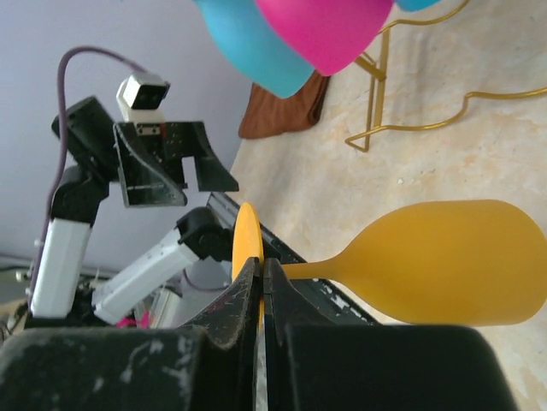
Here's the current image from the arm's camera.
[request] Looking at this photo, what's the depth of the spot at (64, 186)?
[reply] 448 millimeters
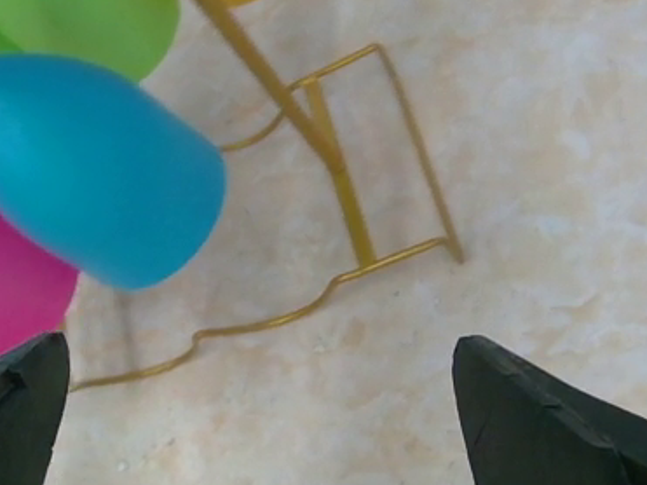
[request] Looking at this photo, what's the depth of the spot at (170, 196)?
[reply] 274 millimeters
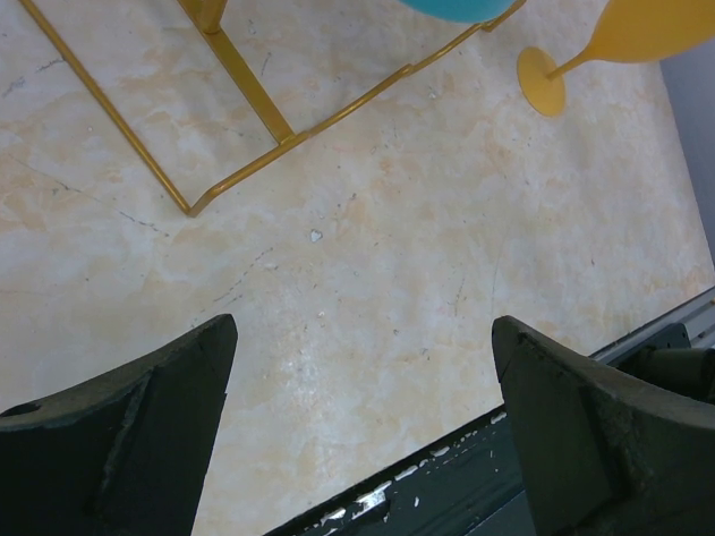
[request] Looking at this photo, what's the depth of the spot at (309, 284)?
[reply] 290 millimeters
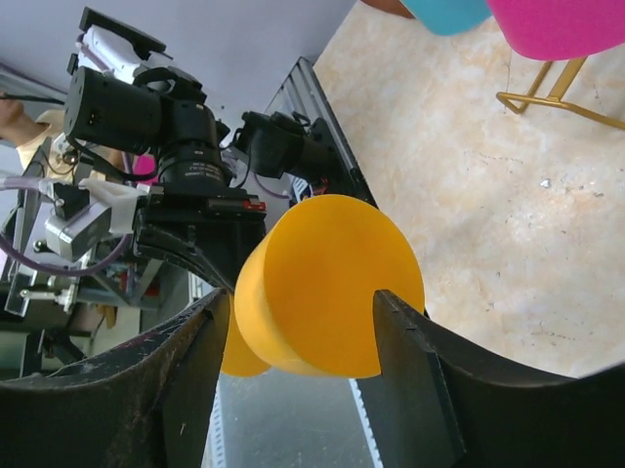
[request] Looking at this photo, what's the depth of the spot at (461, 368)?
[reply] 68 millimeters
